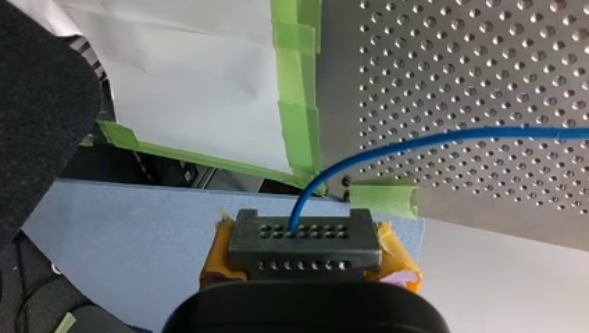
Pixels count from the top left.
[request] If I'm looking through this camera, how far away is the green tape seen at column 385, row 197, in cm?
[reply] 48
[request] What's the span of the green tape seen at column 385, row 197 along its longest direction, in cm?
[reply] 7
